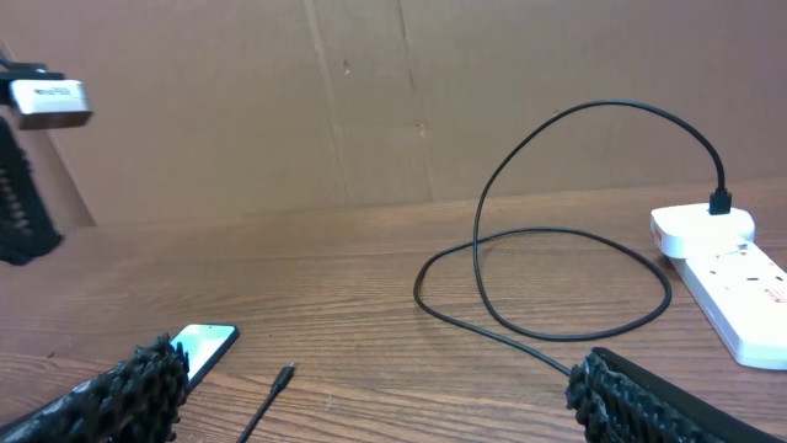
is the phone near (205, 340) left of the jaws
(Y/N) Y
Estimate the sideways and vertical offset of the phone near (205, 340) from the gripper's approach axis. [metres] left 0.199; down 0.223
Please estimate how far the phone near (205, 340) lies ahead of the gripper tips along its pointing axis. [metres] 0.260
